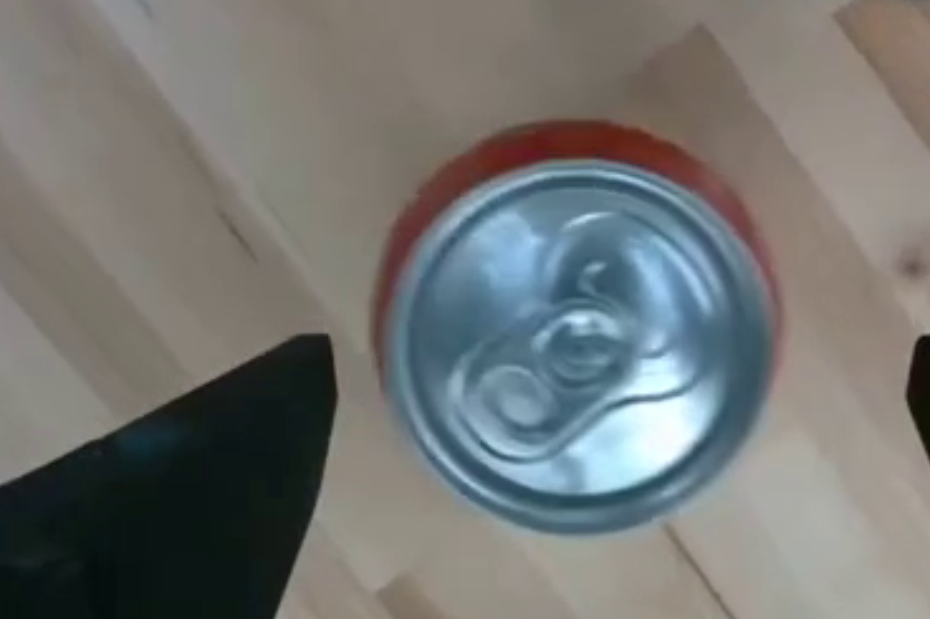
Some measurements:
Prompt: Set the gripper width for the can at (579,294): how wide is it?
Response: About 5.7cm

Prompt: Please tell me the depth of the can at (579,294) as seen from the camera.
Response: About 11.5cm

